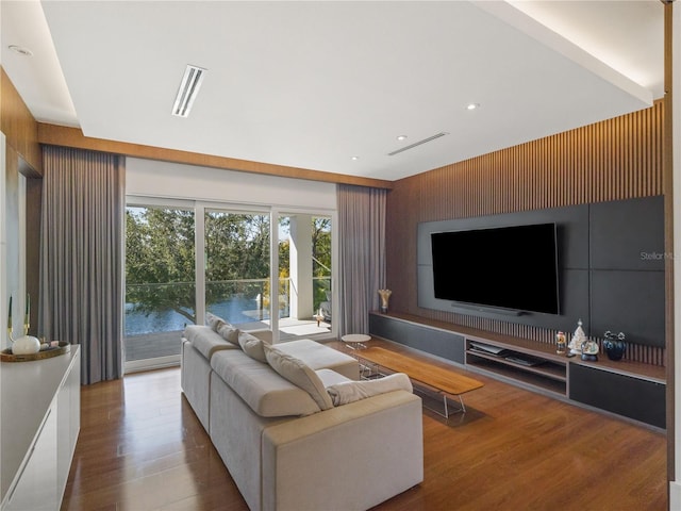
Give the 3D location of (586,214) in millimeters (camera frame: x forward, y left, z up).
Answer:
(3598, -2420, 402)

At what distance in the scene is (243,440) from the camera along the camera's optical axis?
2.01 meters

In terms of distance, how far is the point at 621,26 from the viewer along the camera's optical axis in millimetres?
2322

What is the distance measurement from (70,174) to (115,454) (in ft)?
9.70

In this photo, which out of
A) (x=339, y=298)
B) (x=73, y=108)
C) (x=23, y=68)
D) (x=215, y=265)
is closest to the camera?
(x=23, y=68)

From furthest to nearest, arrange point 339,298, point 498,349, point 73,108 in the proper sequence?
point 339,298 > point 498,349 > point 73,108

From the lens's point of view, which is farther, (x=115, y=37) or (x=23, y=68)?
(x=23, y=68)

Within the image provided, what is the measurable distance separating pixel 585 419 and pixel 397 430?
203 cm

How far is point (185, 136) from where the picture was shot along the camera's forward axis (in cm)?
382

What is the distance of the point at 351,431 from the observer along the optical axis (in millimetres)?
1874

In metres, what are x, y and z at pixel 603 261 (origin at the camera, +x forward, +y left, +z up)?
(3.46, -2.49, -0.06)

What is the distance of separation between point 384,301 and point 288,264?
1716mm

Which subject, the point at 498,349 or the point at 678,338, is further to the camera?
the point at 498,349

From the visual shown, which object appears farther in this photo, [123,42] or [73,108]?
[73,108]

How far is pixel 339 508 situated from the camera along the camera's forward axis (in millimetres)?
1842

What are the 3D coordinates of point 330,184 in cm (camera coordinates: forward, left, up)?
(592, 16, 114)

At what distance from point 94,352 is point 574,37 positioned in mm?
5169

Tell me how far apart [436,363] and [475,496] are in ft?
8.66

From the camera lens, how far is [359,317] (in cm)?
612

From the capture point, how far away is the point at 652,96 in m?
3.08

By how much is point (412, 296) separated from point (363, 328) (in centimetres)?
100

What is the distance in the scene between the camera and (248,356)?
253 cm

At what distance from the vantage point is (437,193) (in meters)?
5.38
